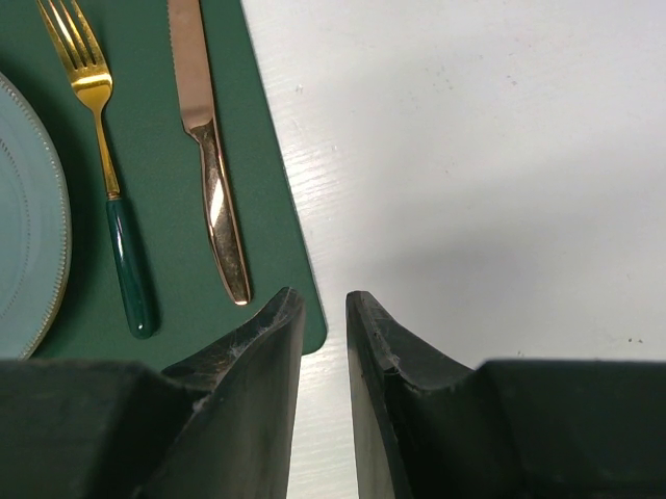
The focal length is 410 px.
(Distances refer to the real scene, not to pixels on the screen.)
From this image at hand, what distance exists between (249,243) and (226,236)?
0.53 inches

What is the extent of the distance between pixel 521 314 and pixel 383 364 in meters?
0.184

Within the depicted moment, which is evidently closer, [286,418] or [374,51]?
[286,418]

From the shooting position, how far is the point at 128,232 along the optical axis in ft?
0.754

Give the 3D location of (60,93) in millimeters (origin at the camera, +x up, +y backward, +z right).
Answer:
(87, -230, -153)

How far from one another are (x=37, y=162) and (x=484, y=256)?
250 millimetres

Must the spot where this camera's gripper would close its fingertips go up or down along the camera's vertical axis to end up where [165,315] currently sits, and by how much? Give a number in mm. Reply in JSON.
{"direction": "down", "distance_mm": 22}

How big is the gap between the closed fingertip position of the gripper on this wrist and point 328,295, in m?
0.087

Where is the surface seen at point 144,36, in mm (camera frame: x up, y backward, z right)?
(117, -226, -104)

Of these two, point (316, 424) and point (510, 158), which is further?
point (316, 424)

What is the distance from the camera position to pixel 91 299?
240mm

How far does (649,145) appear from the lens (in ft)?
0.725

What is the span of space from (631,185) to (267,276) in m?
0.209

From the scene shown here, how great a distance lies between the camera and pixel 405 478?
0.187 feet

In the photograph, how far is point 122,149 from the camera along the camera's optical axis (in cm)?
23.1

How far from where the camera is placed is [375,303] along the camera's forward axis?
0.125 m

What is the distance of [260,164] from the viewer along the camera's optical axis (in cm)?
22.9

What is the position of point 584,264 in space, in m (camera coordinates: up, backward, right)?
(-0.010, -0.228, 0.143)

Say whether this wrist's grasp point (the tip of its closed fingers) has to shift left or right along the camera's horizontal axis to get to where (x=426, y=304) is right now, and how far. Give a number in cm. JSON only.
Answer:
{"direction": "right", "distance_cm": 5.7}

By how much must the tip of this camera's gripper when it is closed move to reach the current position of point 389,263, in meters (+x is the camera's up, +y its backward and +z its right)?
(0.009, -0.083, 0.036)

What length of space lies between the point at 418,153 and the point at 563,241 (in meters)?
0.095

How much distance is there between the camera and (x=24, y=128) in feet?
0.708

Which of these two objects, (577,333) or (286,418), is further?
(577,333)

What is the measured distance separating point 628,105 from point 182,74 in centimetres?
24.3

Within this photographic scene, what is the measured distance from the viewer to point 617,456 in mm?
29
